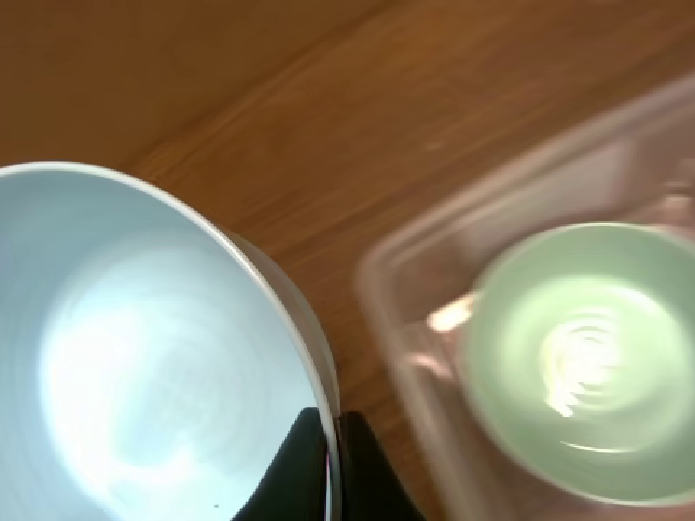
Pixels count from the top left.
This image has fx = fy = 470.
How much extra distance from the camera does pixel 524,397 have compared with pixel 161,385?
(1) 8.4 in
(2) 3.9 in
(2) 3.9 in
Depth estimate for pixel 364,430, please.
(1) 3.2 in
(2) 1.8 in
(1) 3.2 in
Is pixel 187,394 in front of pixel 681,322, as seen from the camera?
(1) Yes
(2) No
(1) Yes
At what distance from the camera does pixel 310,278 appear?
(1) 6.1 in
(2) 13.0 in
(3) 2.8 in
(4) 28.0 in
(2) 13.0 in
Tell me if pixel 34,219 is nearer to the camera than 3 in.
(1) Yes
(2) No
(2) No
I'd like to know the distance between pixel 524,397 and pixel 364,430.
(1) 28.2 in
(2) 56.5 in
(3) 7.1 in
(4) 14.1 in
(3) 7.1 in
